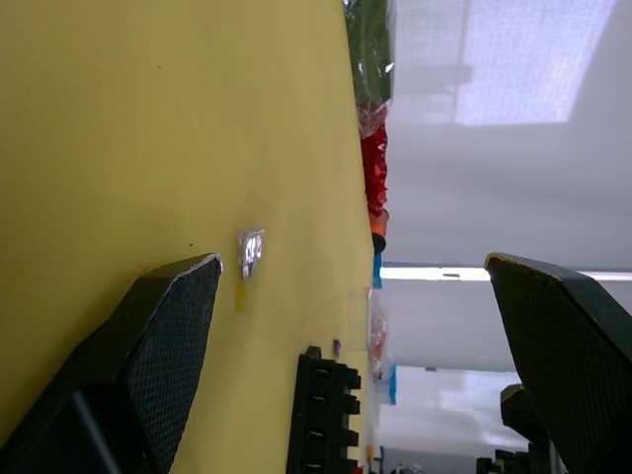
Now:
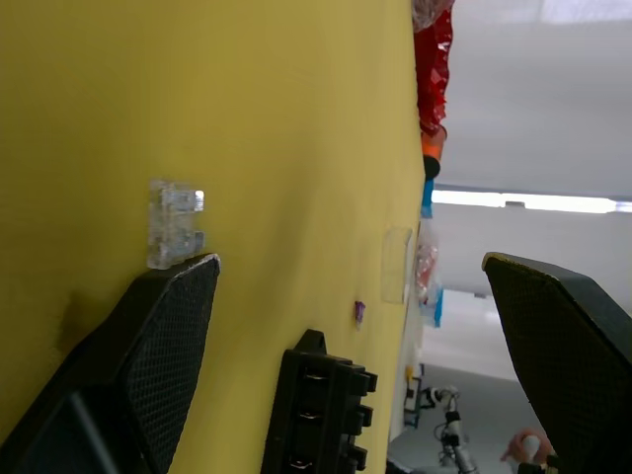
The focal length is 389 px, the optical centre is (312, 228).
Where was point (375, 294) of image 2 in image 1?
[345, 341]
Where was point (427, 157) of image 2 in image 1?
[374, 234]
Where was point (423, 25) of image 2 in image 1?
[366, 134]
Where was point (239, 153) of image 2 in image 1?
[283, 213]
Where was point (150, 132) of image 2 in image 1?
[257, 197]
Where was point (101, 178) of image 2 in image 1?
[243, 217]
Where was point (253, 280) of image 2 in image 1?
[287, 294]
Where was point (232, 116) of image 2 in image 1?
[281, 191]
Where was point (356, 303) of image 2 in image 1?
[335, 341]
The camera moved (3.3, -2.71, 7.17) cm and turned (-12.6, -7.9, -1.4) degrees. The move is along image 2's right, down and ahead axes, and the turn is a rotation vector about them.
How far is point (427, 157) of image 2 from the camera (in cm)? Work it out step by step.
Same point in image 1: (374, 234)
Lens distortion: small
Corrected for the turn = (374, 234) rotated by (12.6, 7.9, 1.4) degrees = (434, 148)
Disparity in y = 148 - 157 = -9 px, too small to triangulate
Depth by eye ≈ 64.1 cm
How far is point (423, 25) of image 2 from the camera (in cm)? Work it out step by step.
Same point in image 1: (366, 134)
Lens distortion: small
Corrected for the turn = (366, 134) rotated by (12.6, 7.9, 1.4) degrees = (433, 34)
Disparity in x = 433 - 423 = 10 px
Pixels from centre = 433 - 312 = 121 px
Depth = (focal length · move right - pixels from centre · move ahead) / disparity = (389 · 3.3 - 121 · 7.17) / 10 = (1283.7 - 867.57) / 10 = 416.13 / 10 = 41.6 cm
